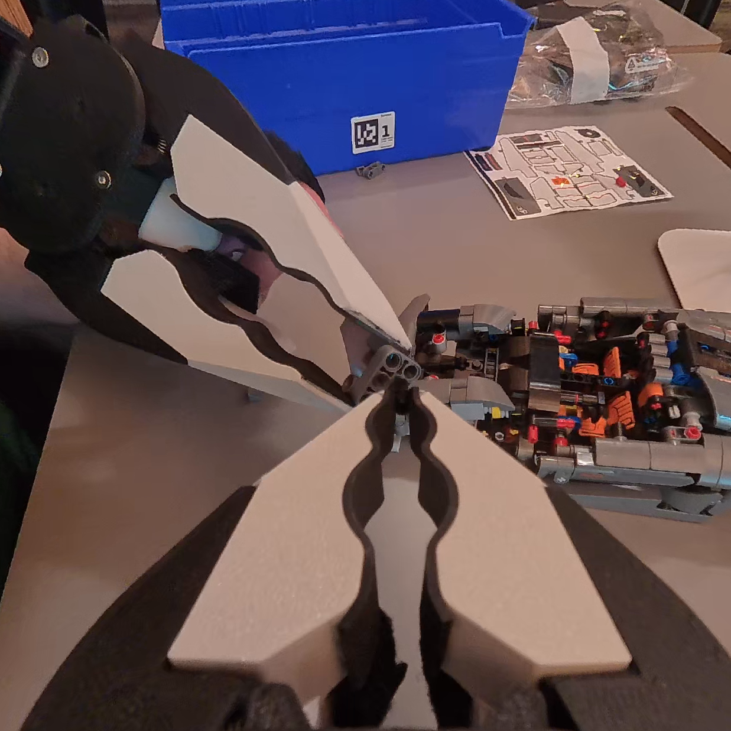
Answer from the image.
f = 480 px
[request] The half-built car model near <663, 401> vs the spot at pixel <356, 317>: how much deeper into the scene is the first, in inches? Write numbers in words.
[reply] two inches
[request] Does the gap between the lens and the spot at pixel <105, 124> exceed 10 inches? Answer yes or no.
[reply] no
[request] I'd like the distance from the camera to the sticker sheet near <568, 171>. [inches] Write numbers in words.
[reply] nineteen inches
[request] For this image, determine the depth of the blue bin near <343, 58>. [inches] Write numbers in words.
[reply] sixteen inches
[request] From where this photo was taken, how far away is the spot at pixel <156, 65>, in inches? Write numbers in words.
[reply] seven inches
